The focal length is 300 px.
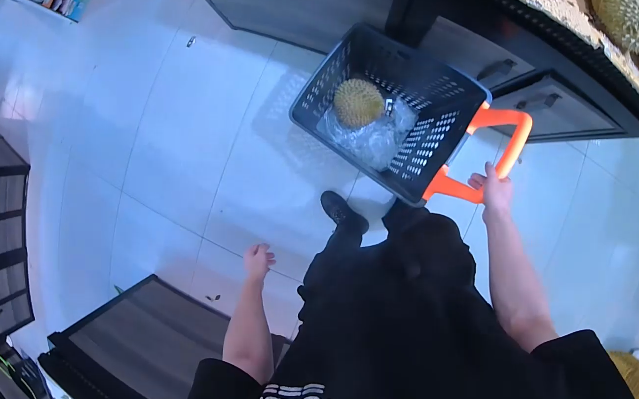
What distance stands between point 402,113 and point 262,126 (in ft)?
2.040

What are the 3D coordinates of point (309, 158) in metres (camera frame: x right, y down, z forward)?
(-0.045, -0.179, 1.328)

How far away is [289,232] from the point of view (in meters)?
1.373

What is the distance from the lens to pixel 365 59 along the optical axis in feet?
3.408

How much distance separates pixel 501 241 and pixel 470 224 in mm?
307

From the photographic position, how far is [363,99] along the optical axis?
104.7 cm

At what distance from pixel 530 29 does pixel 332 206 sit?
3.304 feet

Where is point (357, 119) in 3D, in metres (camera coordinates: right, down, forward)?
(0.140, -0.296, 1.096)

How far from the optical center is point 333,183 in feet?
4.346

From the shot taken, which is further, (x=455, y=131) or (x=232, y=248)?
(x=232, y=248)

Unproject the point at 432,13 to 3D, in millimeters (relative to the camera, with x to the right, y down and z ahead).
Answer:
(262, -446, 590)

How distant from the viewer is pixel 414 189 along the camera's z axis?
0.807 meters

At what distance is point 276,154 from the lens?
52.92 inches

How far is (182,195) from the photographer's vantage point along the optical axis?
4.531ft

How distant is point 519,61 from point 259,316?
0.831m

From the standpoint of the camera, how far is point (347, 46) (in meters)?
0.861

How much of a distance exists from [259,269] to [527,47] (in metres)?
0.789

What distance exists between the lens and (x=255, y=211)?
4.539 feet

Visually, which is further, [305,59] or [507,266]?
[305,59]

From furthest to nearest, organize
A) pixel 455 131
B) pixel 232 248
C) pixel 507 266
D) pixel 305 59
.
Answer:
1. pixel 232 248
2. pixel 305 59
3. pixel 455 131
4. pixel 507 266

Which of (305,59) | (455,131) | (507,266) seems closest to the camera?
(507,266)

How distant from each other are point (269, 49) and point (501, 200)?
3.909 ft
